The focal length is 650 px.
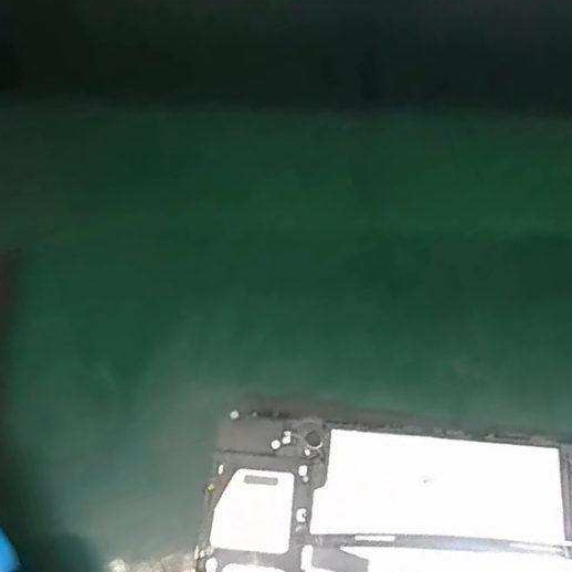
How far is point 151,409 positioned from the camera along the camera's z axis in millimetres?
408

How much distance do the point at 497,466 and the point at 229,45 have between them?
388 mm

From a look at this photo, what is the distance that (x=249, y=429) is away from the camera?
37.5 cm

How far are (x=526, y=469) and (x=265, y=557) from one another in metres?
0.154

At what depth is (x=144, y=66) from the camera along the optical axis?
54.7cm

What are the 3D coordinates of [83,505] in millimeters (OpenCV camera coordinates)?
(-117, 129, 379)

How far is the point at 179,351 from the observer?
1.395ft

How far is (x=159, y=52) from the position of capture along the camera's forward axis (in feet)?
1.796

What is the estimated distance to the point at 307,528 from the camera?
1.149 feet

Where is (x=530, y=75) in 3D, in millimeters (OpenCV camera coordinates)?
(249, -210, 662)

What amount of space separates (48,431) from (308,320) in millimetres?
174

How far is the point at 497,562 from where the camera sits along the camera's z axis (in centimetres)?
33.7

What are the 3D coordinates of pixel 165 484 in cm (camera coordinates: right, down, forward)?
(-7.1, 11.9, 38.6)

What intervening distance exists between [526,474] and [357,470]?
0.313 feet

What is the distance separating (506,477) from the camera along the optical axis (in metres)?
0.358

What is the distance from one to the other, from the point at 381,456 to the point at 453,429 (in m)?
0.046

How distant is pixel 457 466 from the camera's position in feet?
1.192

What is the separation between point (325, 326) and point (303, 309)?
0.019 m
